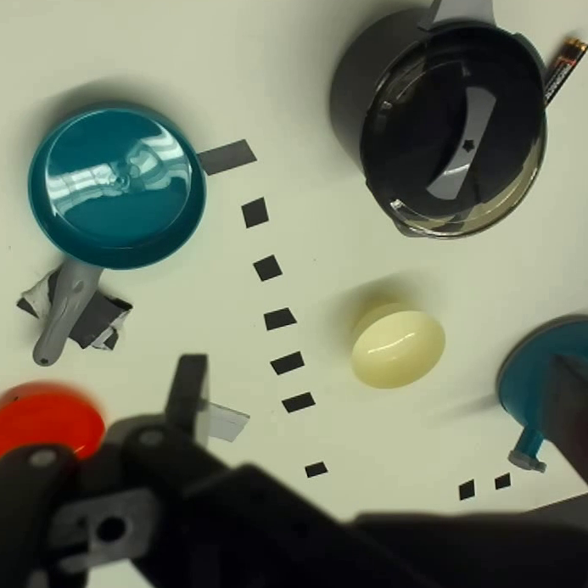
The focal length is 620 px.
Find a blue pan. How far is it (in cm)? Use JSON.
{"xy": [116, 177], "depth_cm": 42.0}
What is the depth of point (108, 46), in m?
0.379
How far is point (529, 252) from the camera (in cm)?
52.3
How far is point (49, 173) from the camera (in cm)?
41.0
